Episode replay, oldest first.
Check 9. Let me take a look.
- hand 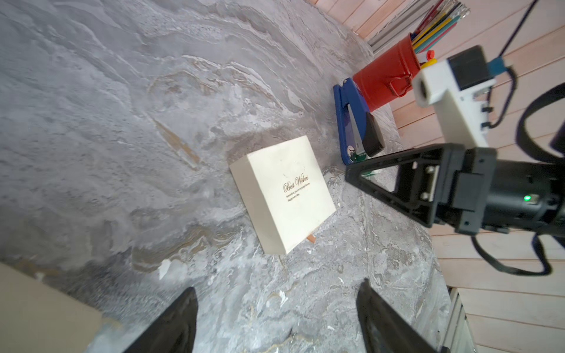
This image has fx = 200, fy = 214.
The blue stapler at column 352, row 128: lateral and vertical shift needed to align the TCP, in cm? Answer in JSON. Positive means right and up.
{"right_cm": 13.3, "up_cm": 0.6}
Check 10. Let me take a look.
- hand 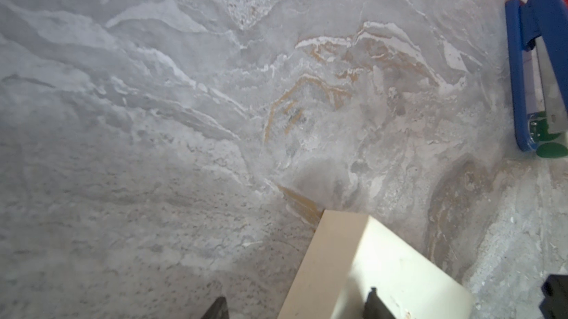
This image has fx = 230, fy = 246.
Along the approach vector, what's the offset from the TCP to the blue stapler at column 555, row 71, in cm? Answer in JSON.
{"estimate_cm": 17.6}
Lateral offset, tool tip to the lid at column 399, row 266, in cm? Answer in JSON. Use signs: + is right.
{"right_cm": 4.6}
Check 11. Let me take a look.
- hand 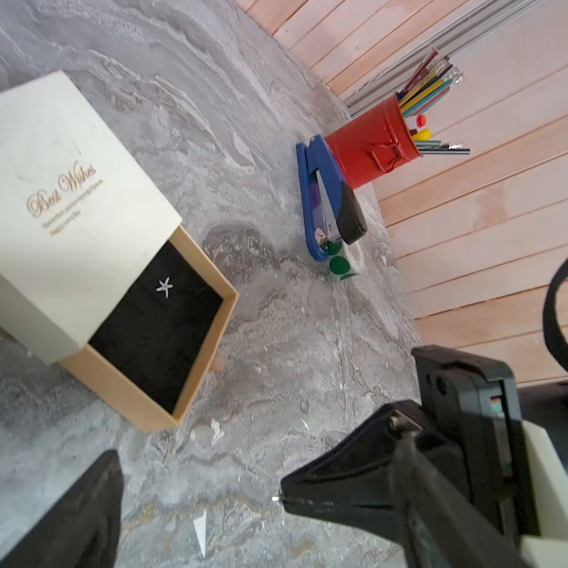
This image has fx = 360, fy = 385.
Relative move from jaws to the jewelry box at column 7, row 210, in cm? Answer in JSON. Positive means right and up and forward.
{"right_cm": -9.6, "up_cm": 4.2, "forward_cm": 6.7}
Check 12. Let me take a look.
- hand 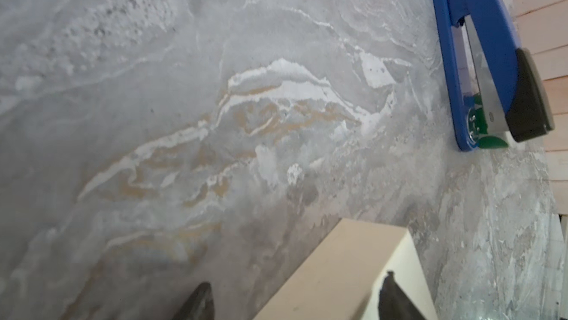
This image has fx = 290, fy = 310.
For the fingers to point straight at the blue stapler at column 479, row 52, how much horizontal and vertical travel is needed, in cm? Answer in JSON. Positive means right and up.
{"right_cm": 14.9, "up_cm": 3.4}
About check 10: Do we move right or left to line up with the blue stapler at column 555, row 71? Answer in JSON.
{"estimate": "right"}
